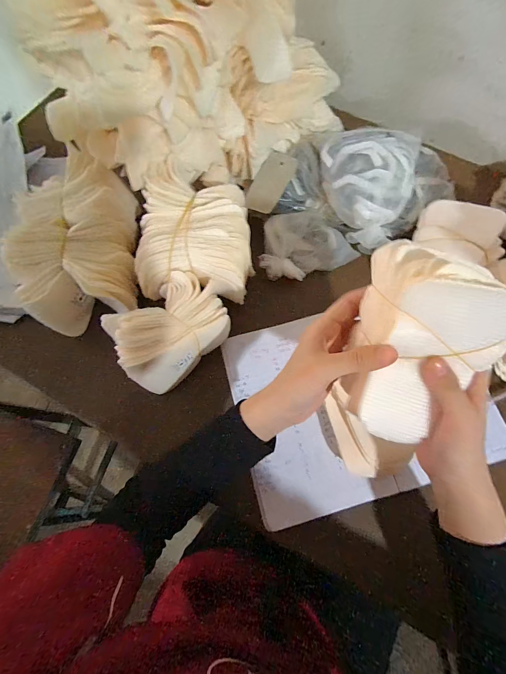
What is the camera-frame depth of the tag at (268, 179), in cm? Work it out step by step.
Edges: (287, 153), (253, 211)
Physical span parallel to the image plane ~ 10.6 cm
Apparent span = sqrt((287 - 253)**2 + (211 - 153)**2) = 67 px
Focal length ~ 290 px
Depth = focal length * physical span / apparent span = 290 * 10.6 / 67 = 45.9 cm
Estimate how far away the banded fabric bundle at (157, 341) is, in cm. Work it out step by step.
Edges: (118, 364), (222, 301)
Physical span parallel to the image plane ~ 15.7 cm
Apparent span = sqrt((222 - 118)**2 + (364 - 301)**2) = 122 px
Depth = focal length * physical span / apparent span = 290 * 15.7 / 122 = 37.3 cm
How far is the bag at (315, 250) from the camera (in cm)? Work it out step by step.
Edges: (260, 255), (359, 255)
Physical span parallel to the image plane ~ 15.4 cm
Apparent span = 359 - 260 = 99 px
Depth = focal length * physical span / apparent span = 290 * 15.4 / 99 = 45.1 cm
